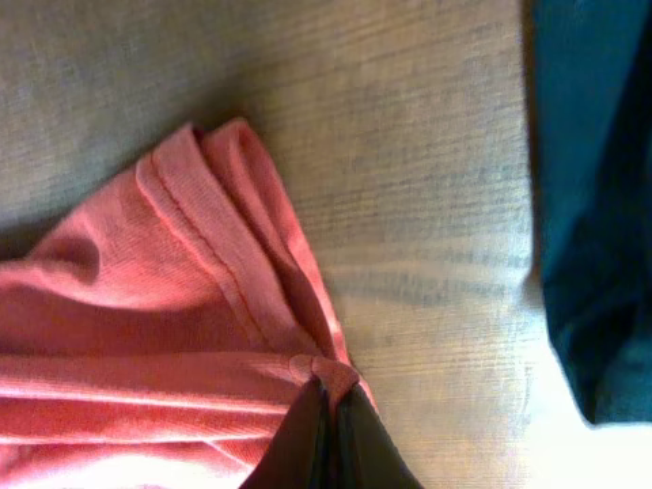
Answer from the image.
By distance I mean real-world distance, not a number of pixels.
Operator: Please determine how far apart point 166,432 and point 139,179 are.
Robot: 9 cm
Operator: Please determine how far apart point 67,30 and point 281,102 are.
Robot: 6 cm
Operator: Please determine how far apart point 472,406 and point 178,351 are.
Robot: 10 cm
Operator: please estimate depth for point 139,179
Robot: 12 cm
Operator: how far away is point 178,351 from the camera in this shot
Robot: 15 cm
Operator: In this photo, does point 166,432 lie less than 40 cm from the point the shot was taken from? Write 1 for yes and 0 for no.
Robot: 1
